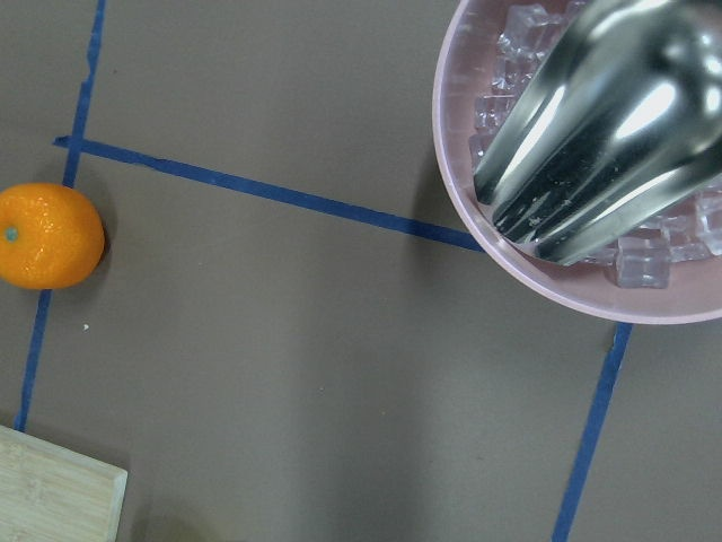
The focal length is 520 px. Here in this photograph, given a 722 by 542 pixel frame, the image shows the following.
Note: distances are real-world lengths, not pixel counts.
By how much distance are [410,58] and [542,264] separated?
0.163 metres

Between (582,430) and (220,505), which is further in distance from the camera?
(220,505)

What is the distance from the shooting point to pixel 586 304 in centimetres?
24.4

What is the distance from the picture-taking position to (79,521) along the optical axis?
1.309ft

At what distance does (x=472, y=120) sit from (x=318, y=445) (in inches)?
9.55

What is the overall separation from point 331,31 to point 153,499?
0.366 metres

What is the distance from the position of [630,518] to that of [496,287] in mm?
174

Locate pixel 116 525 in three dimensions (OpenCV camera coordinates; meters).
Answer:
(-0.190, 0.198, 0.401)

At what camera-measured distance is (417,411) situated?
35.9cm

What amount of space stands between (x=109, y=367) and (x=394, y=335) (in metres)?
0.219

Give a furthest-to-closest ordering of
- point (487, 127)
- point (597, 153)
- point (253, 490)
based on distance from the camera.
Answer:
point (253, 490) → point (487, 127) → point (597, 153)

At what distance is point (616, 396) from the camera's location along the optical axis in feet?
1.104

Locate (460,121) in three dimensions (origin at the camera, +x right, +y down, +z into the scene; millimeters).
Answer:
(53, -79, 280)

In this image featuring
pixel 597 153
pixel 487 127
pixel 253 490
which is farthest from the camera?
pixel 253 490

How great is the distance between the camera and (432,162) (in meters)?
0.347

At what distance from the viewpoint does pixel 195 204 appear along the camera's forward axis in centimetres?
37.8

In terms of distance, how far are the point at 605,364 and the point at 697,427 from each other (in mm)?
69

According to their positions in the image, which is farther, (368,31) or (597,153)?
(368,31)

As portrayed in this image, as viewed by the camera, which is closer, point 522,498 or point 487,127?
point 487,127

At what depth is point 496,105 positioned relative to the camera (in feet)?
0.993

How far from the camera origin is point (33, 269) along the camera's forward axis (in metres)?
0.350

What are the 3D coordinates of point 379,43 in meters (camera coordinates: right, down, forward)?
(0.011, -0.151, 0.348)

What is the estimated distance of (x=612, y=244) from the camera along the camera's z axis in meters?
0.286
